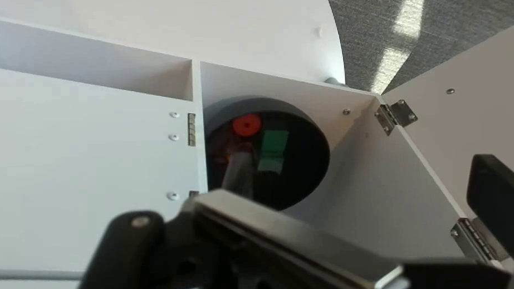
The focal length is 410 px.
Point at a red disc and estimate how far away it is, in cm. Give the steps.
Location: (247, 125)
Opposite edges: (233, 130), (261, 121)
Apparent span = √((261 − 233)² + (130 − 121)²) = 29 px
True span ≈ 3.7 cm
Depth = focal length × true span ÷ apparent span = 410 × 3.7 ÷ 29 = 52.3 cm
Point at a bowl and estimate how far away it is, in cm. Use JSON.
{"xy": [311, 160], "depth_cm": 51.9}
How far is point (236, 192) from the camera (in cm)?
13.0
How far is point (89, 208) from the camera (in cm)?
24.8
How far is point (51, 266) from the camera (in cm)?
21.1
